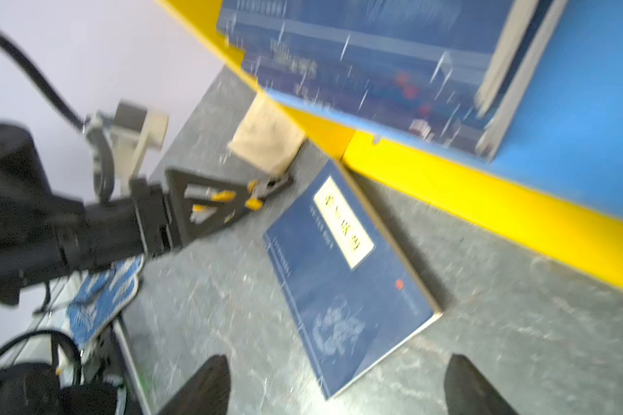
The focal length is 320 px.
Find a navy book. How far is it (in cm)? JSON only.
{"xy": [361, 303], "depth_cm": 29.8}
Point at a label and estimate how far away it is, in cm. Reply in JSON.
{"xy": [354, 243], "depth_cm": 31.8}
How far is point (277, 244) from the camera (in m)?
0.378
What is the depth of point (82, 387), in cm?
39.0
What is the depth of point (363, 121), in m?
0.193
